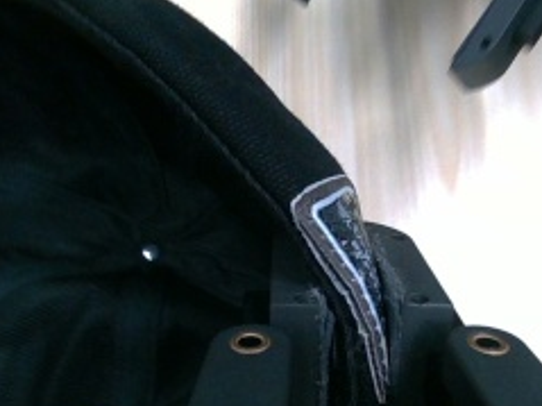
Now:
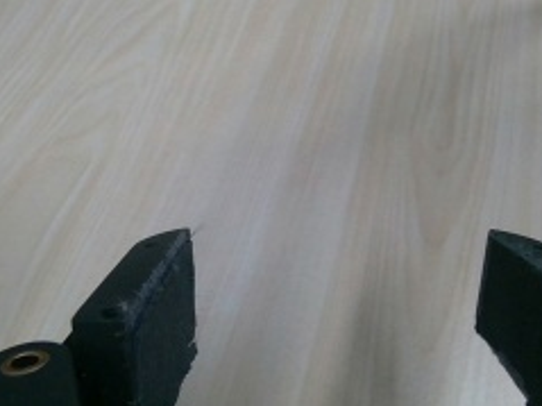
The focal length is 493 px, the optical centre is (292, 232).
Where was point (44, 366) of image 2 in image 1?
on the gripper
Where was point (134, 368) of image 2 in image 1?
on the gripper
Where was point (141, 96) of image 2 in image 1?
out of view
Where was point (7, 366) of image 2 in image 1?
on the gripper
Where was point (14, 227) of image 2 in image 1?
out of view
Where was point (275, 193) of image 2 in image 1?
out of view
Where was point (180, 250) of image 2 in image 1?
on the gripper
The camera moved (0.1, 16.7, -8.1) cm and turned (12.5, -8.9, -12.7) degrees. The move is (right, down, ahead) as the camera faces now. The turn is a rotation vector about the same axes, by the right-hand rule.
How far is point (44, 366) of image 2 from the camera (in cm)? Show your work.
In image 1: it moves with the camera, so can't triangulate
Estimated depth ~ 6.7 cm
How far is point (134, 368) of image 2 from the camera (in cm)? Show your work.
In image 1: it moves with the camera, so can't triangulate
Estimated depth ~ 7.1 cm
